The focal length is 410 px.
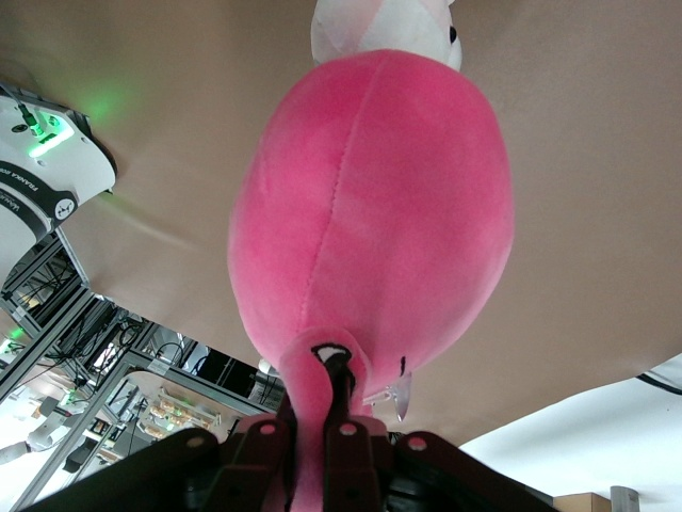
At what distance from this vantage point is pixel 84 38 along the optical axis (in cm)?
55.3

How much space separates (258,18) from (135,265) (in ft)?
2.589

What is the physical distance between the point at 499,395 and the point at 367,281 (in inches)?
33.55

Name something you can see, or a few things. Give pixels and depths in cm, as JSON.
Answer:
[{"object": "small pale-pink-and-white plush", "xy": [386, 26], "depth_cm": 21.1}]

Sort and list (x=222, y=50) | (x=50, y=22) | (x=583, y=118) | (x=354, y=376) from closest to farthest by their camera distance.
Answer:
(x=354, y=376) → (x=583, y=118) → (x=222, y=50) → (x=50, y=22)

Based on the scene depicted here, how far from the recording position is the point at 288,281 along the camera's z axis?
0.487 ft

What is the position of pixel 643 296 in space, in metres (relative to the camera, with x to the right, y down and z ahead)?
(0.399, 0.047, 0.546)

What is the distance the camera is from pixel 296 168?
0.516 ft

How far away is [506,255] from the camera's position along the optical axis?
178 millimetres

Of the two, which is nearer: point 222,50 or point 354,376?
point 354,376

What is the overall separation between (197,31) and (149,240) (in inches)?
21.74

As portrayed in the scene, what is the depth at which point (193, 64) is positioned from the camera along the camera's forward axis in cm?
52.3

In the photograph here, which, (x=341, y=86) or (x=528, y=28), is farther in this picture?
(x=528, y=28)

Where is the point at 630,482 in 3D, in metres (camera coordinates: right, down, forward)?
(0.678, 0.526, 0.971)

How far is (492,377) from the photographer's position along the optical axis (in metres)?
0.834

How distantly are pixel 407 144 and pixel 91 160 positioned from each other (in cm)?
71.9

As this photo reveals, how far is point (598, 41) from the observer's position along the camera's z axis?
35.6 cm

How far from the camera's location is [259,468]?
9.5cm
